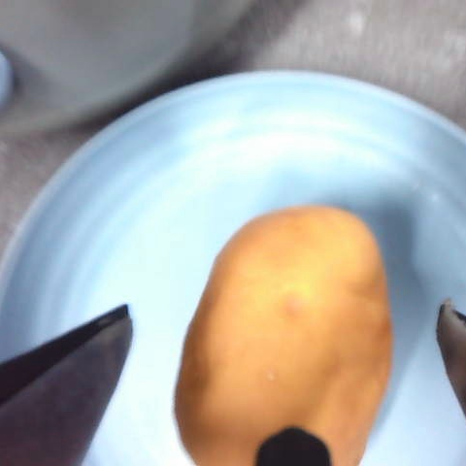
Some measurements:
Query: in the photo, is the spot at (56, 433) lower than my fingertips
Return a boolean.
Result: True.
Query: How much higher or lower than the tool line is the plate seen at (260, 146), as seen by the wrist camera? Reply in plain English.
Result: Moving 4.2 cm up aligns it.
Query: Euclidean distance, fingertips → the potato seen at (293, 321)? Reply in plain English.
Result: Distance is 2.4 cm.
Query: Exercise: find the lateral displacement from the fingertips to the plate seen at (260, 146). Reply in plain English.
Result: Estimate: 1.0 cm to the left.
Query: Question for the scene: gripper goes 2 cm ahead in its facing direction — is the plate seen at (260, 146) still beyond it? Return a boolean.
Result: true
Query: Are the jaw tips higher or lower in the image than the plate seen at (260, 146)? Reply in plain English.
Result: The jaw tips are lower in the image.
